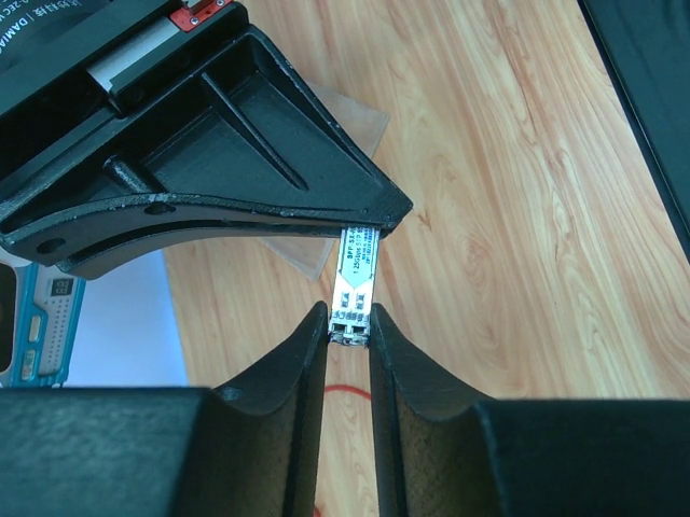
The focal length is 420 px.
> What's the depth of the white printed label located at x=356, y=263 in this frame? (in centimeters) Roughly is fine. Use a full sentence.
Measured from the camera, the white printed label located at x=356, y=263 is 14 cm away.
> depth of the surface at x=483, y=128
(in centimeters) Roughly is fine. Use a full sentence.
In camera coordinates, the surface at x=483, y=128 has a depth of 42 cm.
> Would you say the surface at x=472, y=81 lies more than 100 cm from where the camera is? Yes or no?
No.
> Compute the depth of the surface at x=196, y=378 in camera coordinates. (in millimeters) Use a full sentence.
From the viewpoint of this photo, the surface at x=196, y=378 is 701 mm away.
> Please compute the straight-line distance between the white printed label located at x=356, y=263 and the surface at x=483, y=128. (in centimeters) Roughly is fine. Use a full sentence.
Measured point to point, the white printed label located at x=356, y=263 and the surface at x=483, y=128 are 34 cm apart.
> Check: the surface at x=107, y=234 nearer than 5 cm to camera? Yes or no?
No.
